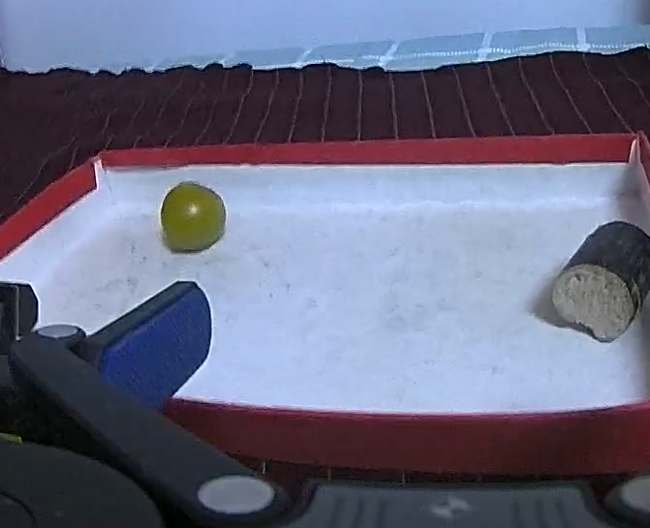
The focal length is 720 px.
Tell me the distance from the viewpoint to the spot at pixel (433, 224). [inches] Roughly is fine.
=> 14
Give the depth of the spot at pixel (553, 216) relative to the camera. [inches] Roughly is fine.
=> 13
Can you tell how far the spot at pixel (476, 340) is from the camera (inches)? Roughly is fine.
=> 11
